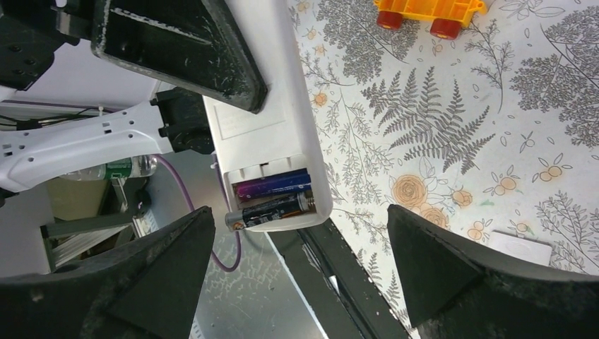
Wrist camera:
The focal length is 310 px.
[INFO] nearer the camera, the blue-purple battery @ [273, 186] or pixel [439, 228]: Pixel [439, 228]
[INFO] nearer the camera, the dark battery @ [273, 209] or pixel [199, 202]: The dark battery @ [273, 209]
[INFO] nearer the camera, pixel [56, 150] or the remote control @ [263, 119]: The remote control @ [263, 119]
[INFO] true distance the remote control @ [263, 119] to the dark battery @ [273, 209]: 4.2 cm
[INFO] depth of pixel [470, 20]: 30.0 cm
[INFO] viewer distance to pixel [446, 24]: 29.5 cm
